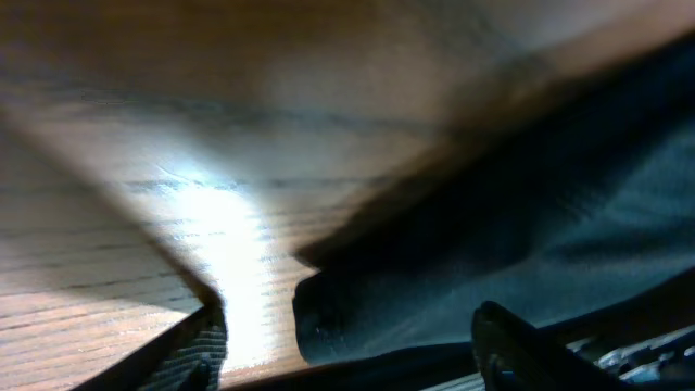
gripper move toward the black garment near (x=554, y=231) ... 55 mm right / 23 mm up / 8 mm forward
